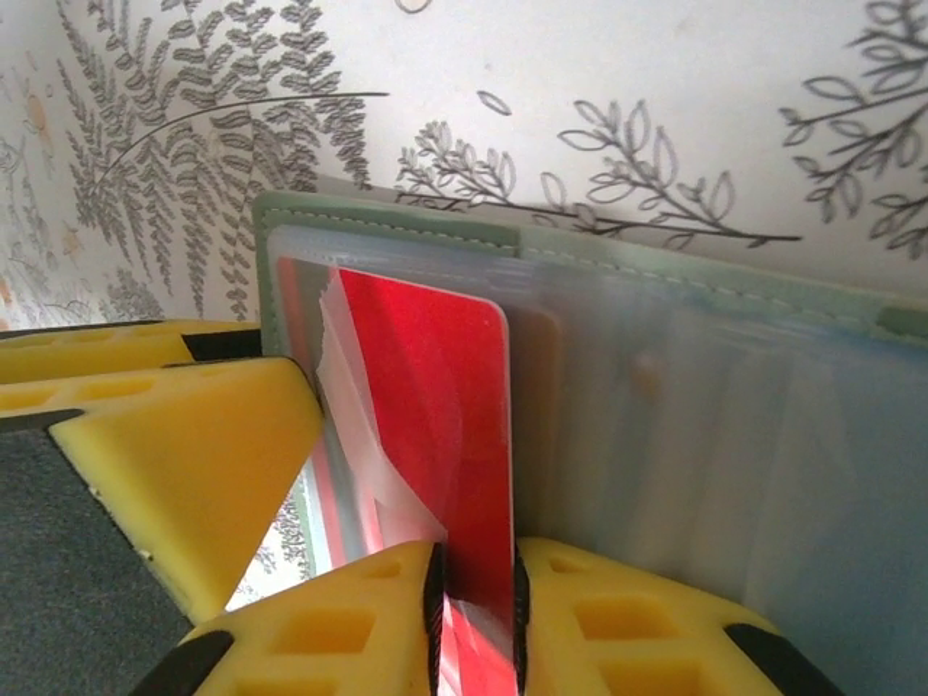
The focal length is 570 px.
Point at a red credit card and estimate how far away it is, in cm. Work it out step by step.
Pixel: (432, 344)
Opposite edges: (419, 286), (506, 632)
Apparent size = √((506 - 419)² + (632 - 286)²) = 357 px
Physical size ≈ 5.4 cm
Depth = focal length · physical size / apparent size = 570 · 5.4 / 357 = 8.6 cm
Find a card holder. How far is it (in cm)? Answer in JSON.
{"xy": [727, 442], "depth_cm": 6.3}
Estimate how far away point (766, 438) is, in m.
0.061
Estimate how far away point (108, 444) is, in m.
0.070
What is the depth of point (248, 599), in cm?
20.9
